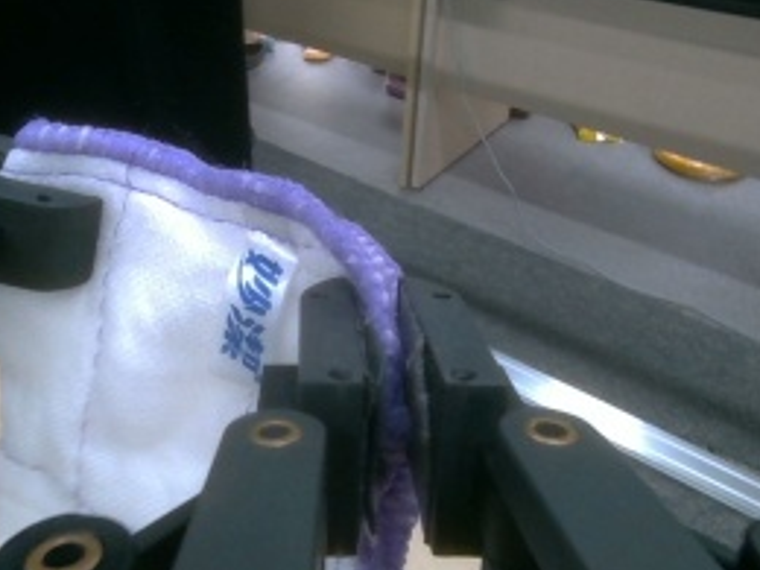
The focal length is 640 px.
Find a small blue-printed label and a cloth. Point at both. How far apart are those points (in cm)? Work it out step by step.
Small blue-printed label: pixel (261, 273), depth ≈ 11.3 cm
Cloth: pixel (133, 352), depth ≈ 13.3 cm
Gap across the image ≈ 3.3 cm
Depth gap = 13.3 - 11.3 = 2.0 cm
Straight-line distance = sqrt(gap across the image^2 + depth gap^2) = sqrt(3.3^2 + 2.0^2) = 3.9 cm
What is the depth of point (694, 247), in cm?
158.1
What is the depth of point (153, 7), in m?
1.346
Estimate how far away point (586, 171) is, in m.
1.853
